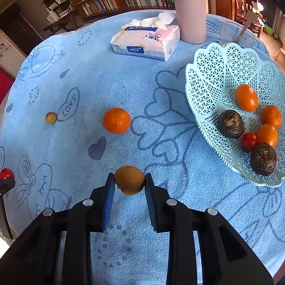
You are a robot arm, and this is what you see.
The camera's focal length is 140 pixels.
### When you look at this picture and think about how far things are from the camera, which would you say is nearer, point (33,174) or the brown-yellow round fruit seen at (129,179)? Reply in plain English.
That's the brown-yellow round fruit seen at (129,179).

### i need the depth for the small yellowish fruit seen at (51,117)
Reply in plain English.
Its depth is about 226 millimeters.

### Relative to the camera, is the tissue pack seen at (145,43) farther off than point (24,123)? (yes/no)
No.

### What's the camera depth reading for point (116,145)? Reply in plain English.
Around 196 millimeters.

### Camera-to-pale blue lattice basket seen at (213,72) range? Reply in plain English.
173 millimeters, roughly.

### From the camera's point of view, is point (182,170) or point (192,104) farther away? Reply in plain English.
The farther one is point (182,170).

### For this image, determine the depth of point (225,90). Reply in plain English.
It's 181 millimeters away.

